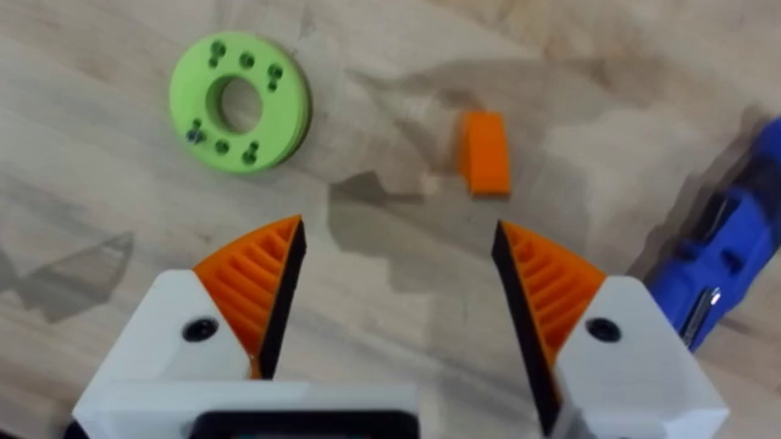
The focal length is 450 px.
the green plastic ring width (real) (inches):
3.5
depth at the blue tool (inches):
11.1
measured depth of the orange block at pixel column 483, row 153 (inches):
9.3
